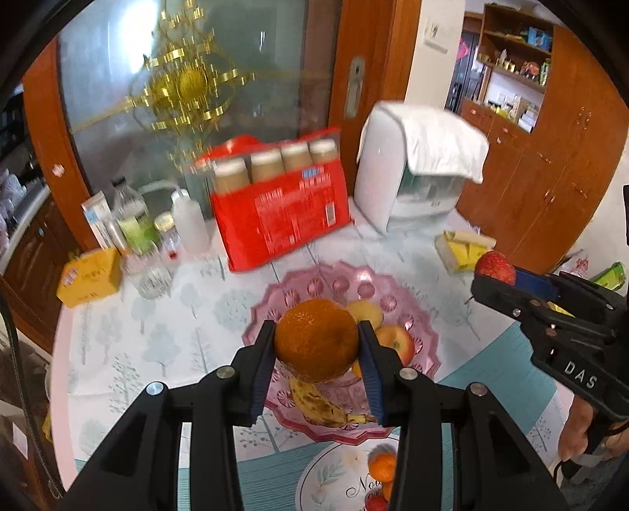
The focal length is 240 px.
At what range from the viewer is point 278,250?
451mm

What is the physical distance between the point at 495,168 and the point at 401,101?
161.2 centimetres

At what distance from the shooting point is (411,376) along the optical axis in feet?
0.246

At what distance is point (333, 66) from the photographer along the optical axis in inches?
15.43

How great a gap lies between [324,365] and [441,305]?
429 millimetres

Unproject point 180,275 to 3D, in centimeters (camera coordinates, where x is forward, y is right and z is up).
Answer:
(43.9, -26.9, -1.9)

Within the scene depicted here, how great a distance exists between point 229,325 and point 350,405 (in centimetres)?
23.1

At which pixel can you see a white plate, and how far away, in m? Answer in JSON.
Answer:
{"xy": [334, 472], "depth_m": 0.243}

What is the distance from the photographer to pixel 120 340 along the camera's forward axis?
12.92 inches

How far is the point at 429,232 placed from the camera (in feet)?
1.918

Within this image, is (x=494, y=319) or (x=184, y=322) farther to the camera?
(x=494, y=319)

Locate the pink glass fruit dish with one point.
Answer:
(427, 346)

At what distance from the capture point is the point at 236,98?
0.393m

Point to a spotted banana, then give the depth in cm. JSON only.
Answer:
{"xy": [315, 401], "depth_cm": 25.6}

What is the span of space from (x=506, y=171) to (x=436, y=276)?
166.6cm

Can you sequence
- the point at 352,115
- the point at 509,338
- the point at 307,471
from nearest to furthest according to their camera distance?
the point at 307,471 < the point at 509,338 < the point at 352,115

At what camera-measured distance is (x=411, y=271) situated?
1.615 feet

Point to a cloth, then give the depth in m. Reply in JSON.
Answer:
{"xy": [440, 144], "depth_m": 0.376}

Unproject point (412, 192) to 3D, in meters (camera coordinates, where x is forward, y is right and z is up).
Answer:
(0.460, 0.208, 0.156)

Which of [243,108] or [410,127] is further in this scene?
[243,108]

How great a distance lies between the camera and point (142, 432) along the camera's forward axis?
4.7 cm

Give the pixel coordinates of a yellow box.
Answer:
[89, 277]

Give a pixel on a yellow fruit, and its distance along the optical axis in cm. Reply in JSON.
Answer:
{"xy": [366, 312], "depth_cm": 34.2}
